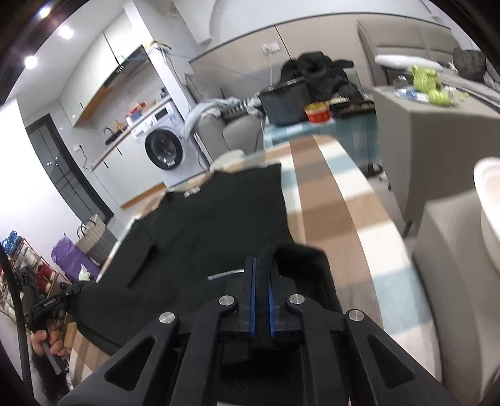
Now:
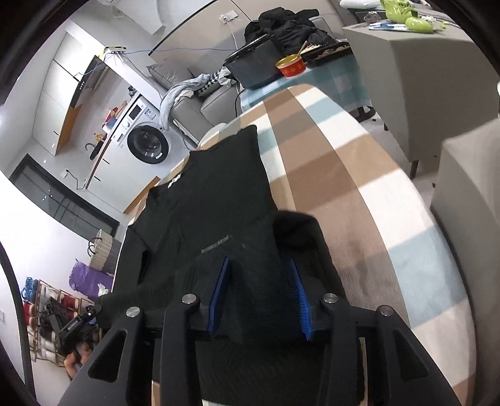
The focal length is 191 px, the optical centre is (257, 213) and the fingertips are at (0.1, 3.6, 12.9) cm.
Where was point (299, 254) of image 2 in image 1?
[305, 279]
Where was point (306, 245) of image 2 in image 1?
[313, 273]
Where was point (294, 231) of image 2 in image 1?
[304, 261]
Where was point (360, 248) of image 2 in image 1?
[352, 274]
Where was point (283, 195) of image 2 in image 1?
[296, 227]
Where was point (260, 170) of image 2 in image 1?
[280, 203]
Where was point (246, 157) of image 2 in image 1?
[268, 188]
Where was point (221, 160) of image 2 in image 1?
[244, 186]
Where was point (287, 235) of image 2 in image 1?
[297, 263]
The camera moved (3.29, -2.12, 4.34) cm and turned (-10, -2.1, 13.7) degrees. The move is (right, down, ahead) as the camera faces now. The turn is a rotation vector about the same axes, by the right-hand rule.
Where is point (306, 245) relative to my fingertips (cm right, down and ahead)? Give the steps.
Match in image 1: (313, 273)
Lens distortion: too large to triangulate
Estimated depth ≈ 14.4 cm
Right of the camera = (x − centre x) × depth ÷ focal length = (306 − 257) × 14.4 ÷ 191 = 3.7 cm
Down from the camera = (y − centre y) × depth ÷ focal length = (245 − 213) × 14.4 ÷ 191 = 2.4 cm
From the fingertips = (right, down, depth) − fingertips = (3.7, 2.4, 14.4) − (0.1, 3.6, 12.9) = (3.6, -1.2, 1.5) cm
Between the fingers? no
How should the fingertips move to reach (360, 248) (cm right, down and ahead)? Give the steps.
Match in image 1: (352, 274)
Lens distortion: noticeable, but triangulation still works here
Corrected for the turn = (352, 274) rotated by (10, 2.1, -13.7) degrees = (366, 216)
Disparity in y = 216 − 248 = -32 px
Pixels from centre = 216 − 213 = 3 px
Depth = (focal length × move down − pixels from centre × move ahead) ÷ disparity = (191 × (-2.12) − 3 × 4.34) ÷ (-32) = (-404.92 − 13.02) ÷ (-32) = -417.94 ÷ (-32) = 13.1 cm
Right of the camera ≈ 8.0 cm
Down from the camera ≈ 2.7 cm
From the fingertips = (right, down, depth) − fingertips = (8.0, 2.7, 13.1) − (0.1, 3.6, 12.9) = (7.9, -0.9, 0.2) cm
Between the fingers? no
